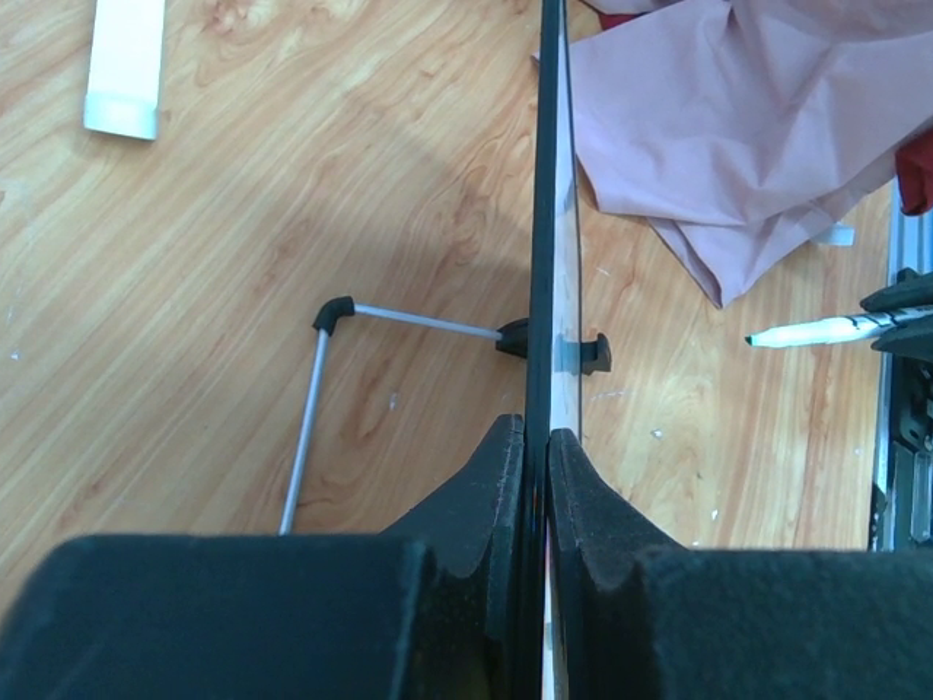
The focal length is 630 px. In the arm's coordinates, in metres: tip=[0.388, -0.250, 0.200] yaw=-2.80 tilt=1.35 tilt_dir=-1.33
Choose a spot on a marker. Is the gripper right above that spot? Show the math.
Marker: pixel (841, 328)
Spot straight below the gripper: (377, 548)
Gap right in the picture ≈ 0.133 m
Gap up in the picture ≈ 0.069 m
Picture right, in the arm's axes = (cos(yaw), sin(yaw)) = (cos(-2.80), sin(-2.80)) = (-0.942, -0.335)
Picture up, in the arm's axes = (-sin(yaw), cos(yaw)) = (0.335, -0.942)
Move = gap right × picture right + gap up × picture up = 0.133 × (-0.942, -0.335) + 0.069 × (0.335, -0.942) = (-0.102, -0.110) m
Goal = tip + move = (0.388, -0.250) + (-0.102, -0.110) = (0.286, -0.360) m
Length of the move = √((-0.102)² + (-0.110)²) = 0.150 m
Lined up (within 0.02 m)? 0.150 ≥ 0.02, so no
